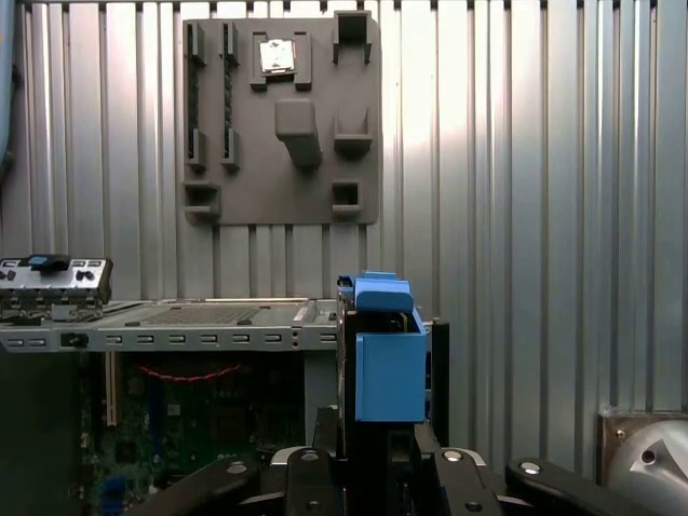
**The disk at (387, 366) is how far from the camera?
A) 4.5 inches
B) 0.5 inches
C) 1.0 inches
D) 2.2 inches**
A

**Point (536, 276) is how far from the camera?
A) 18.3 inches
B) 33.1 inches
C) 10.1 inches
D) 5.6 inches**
A

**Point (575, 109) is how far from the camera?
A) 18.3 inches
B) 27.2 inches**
A

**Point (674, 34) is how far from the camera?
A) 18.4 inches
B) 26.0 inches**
A

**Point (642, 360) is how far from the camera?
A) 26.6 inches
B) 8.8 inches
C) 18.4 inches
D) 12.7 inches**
C

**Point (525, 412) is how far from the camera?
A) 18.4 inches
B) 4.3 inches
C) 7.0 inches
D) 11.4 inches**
A

